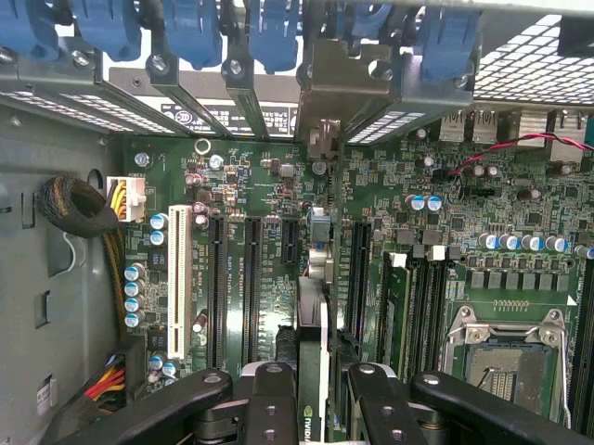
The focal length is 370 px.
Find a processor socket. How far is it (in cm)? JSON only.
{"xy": [507, 357], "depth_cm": 22.2}
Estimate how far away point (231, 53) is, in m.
0.094
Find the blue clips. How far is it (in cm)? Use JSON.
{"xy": [273, 28], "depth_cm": 8.3}
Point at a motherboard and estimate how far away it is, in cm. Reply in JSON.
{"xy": [445, 232], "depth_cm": 21.4}
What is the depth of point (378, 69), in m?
0.098
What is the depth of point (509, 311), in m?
0.220
